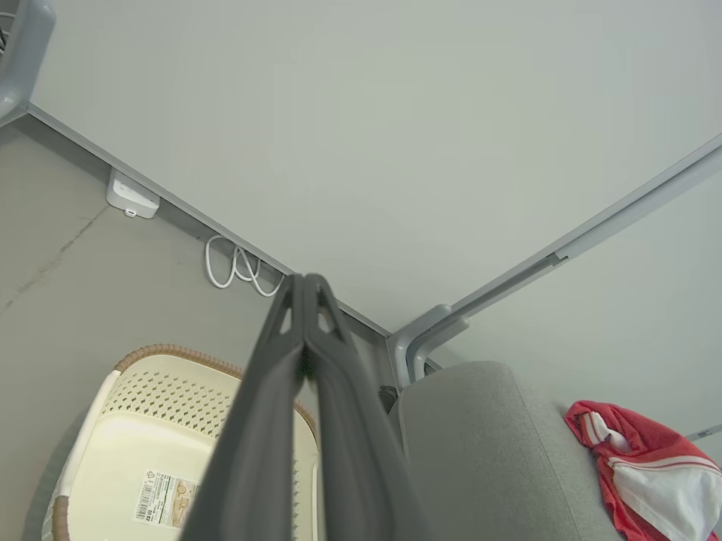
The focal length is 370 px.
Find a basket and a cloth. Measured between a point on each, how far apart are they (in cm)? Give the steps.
Basket: at (128, 483), depth ≈ 43.7 cm
Cloth: at (666, 489), depth ≈ 44.1 cm
Gap across the image ≈ 67.9 cm
Depth gap = 44.1 − 43.7 = 0.4 cm
Straight-line distance = √(gap across the image² + depth gap²) = √(67.9² + 0.4²) = 67.9 cm
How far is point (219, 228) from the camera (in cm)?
76.0
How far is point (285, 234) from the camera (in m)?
0.76
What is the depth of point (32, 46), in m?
0.54
